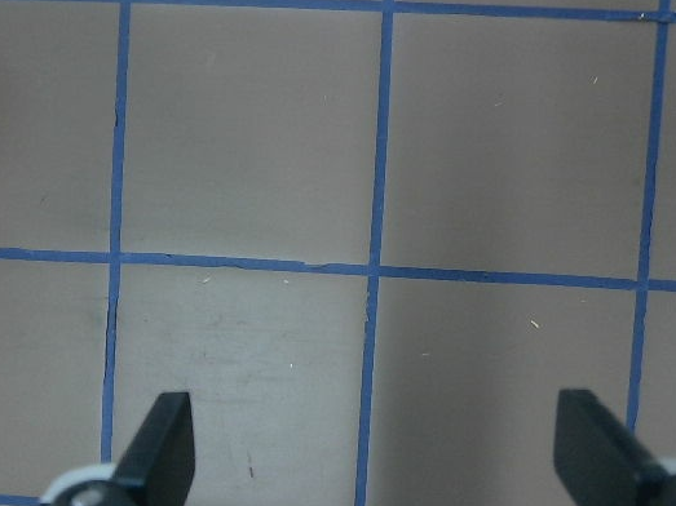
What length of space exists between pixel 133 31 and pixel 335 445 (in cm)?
42.2

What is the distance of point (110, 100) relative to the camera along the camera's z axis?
552 millimetres

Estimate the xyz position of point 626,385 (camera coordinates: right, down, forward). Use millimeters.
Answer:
(258, 119, 544)

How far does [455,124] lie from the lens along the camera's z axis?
544 millimetres

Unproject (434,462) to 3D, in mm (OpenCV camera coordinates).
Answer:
(88, 191, 550)

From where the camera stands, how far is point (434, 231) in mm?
546

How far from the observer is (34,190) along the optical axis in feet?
1.82

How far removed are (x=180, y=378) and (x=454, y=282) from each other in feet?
0.87

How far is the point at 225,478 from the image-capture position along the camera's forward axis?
555 mm

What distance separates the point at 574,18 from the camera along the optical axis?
21.24 inches

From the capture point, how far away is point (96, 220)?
1.819ft

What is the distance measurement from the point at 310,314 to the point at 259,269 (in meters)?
0.06

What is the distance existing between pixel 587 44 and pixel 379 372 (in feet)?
1.14

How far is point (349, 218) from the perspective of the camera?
54.8 centimetres

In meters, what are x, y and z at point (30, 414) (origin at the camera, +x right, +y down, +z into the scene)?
(-0.288, 0.152, 0.559)

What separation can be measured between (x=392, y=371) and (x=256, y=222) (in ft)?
0.60

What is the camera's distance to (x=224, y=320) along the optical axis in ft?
1.81

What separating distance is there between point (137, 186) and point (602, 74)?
0.43 meters
